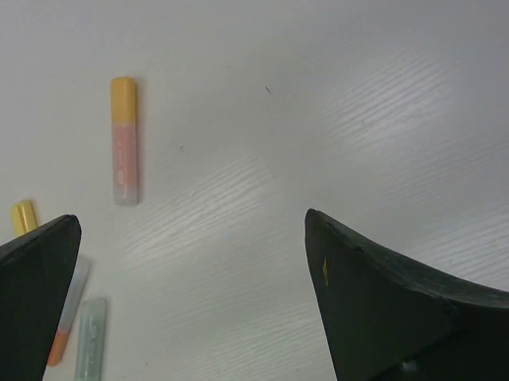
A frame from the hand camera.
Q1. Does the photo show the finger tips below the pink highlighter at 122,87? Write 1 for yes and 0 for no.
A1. 1.

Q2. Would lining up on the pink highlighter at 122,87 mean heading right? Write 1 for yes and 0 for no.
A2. 0

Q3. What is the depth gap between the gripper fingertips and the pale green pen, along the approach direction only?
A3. ~59 mm.

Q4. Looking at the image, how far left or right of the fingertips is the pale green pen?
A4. 101 mm left.

